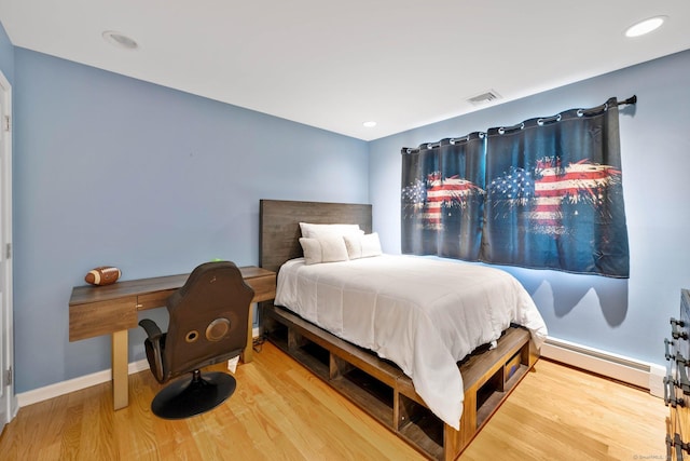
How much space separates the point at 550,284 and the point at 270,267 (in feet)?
9.07

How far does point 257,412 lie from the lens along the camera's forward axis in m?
1.93

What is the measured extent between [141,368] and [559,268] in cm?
369

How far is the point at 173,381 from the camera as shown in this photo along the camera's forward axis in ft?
7.48

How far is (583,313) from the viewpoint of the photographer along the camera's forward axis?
249cm

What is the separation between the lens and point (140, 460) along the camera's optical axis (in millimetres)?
1547

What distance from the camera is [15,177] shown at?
1.94 metres

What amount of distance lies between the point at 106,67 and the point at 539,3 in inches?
117

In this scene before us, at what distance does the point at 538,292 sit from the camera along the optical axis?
2756mm

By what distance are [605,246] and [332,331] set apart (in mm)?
2250

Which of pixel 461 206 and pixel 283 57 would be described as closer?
pixel 283 57

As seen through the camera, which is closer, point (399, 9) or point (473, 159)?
point (399, 9)

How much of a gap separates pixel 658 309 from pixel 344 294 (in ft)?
7.70

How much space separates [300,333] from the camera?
254cm

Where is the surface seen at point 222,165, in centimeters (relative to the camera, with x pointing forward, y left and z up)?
(286, 121, 64)

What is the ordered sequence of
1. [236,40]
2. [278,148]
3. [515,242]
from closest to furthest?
[236,40], [515,242], [278,148]

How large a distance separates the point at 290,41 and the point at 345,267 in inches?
72.4

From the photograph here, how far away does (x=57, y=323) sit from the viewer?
2.09 metres

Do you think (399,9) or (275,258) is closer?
(399,9)

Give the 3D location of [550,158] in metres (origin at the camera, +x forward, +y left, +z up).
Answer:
(2.56, -1.82, 0.64)

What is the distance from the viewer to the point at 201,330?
1.81 metres

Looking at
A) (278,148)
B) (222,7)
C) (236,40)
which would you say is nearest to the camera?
(222,7)

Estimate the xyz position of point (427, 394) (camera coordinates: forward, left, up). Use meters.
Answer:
(1.53, -0.44, -0.87)
